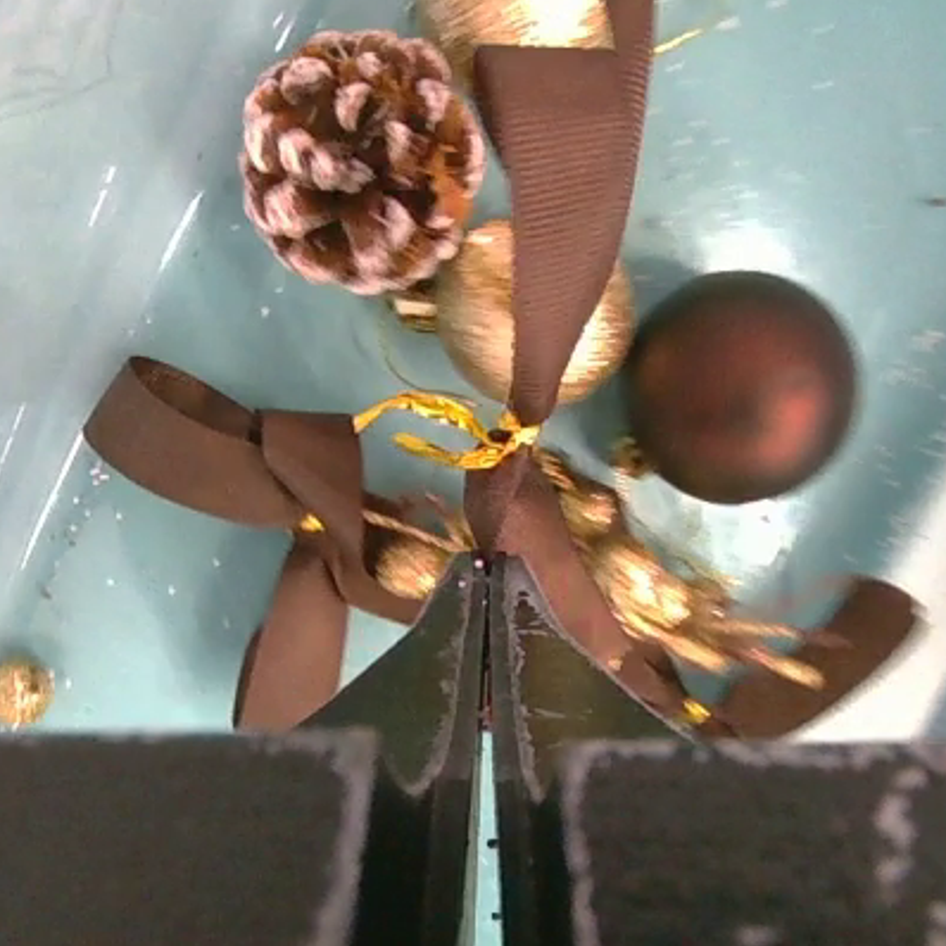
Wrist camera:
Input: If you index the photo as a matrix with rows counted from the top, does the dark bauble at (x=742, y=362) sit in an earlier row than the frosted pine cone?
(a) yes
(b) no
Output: b
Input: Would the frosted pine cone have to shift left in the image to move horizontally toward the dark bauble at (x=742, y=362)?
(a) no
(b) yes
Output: a
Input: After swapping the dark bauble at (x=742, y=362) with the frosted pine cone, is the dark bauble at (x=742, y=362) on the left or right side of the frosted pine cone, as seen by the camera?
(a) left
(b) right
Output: a
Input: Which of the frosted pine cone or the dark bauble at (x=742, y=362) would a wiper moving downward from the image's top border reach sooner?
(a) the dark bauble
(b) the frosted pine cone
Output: b
